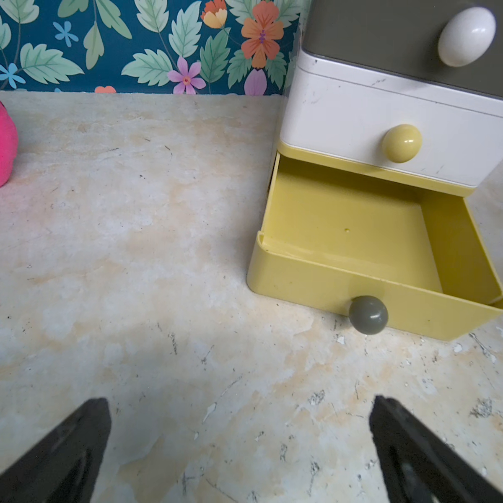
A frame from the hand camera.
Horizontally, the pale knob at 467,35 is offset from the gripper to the right.
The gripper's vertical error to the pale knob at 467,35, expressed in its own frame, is 4.8 inches up.
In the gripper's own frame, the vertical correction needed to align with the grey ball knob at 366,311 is 1.9 inches down.
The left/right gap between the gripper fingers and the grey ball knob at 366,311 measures 3.7 inches right.
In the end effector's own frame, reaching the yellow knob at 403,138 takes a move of 5.0 inches right, 2.5 inches up and 7.0 inches forward.
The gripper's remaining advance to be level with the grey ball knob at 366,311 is 4.4 inches.
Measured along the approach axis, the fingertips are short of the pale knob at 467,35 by 5.9 inches.
